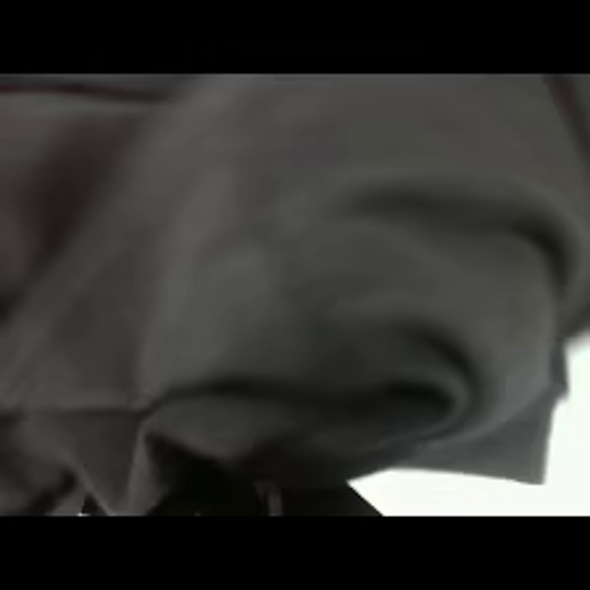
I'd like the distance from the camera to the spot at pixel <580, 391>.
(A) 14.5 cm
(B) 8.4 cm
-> (A)
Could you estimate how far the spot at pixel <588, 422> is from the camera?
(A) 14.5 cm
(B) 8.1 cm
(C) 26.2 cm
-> (A)
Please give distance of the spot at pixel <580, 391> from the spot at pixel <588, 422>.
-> 0.8 cm
